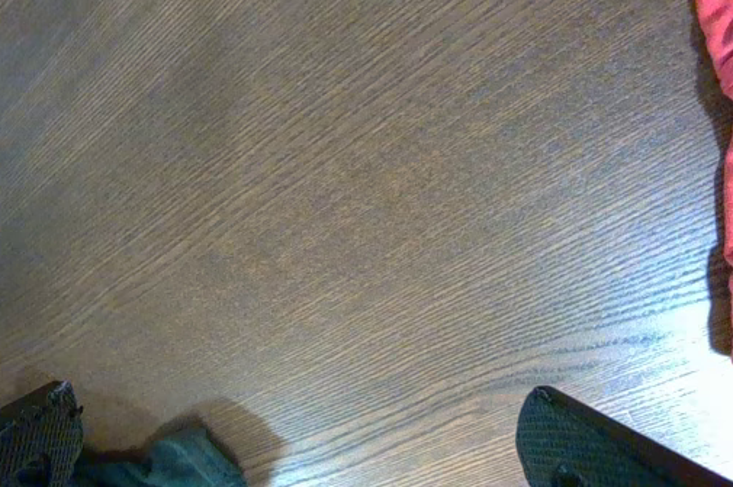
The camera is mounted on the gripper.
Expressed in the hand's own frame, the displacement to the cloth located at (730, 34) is 7.2 in right, 2.6 in up and 5.8 in forward.
